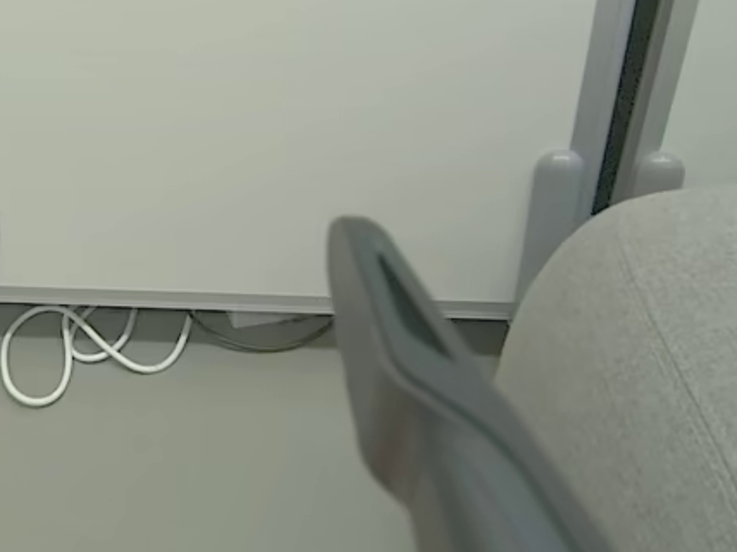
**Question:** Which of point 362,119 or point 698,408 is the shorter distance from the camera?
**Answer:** Point 698,408

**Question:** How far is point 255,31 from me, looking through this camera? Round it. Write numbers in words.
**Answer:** Seventy-one centimetres

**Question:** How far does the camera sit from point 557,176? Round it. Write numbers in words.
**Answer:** Eighty-one centimetres

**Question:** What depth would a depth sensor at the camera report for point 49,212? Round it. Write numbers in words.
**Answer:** Eighty centimetres

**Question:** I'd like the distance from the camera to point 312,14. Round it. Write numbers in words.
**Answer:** Seventy-one centimetres

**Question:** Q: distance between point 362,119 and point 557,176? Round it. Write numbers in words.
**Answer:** Eighteen centimetres

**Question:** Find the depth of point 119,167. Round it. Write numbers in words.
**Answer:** Seventy-seven centimetres

